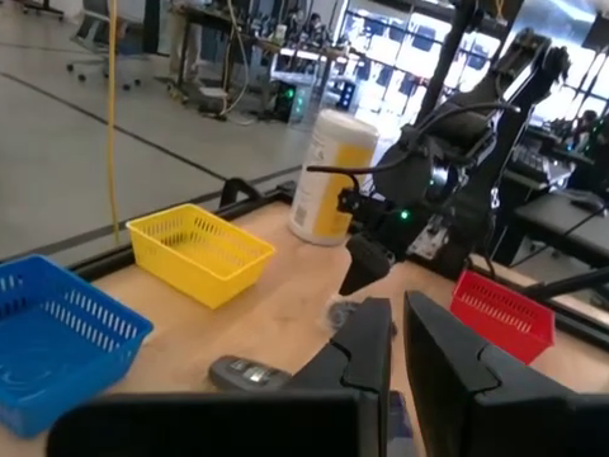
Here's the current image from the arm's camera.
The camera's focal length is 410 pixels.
(1) If something struck the yellow bin at column 204, row 272 on its right as seen in the photo, would the yellow bin at column 204, row 272 move toward the middle or the edge of the frame?
Solution: the edge
(2) If the camera were level and pointing due north, would the blue bin at column 43, row 337 be toward the east or west?
Solution: west
(3) If the blue bin at column 43, row 337 were pushed sideways toward the image's nearest edge, would it go left or right?
Solution: left
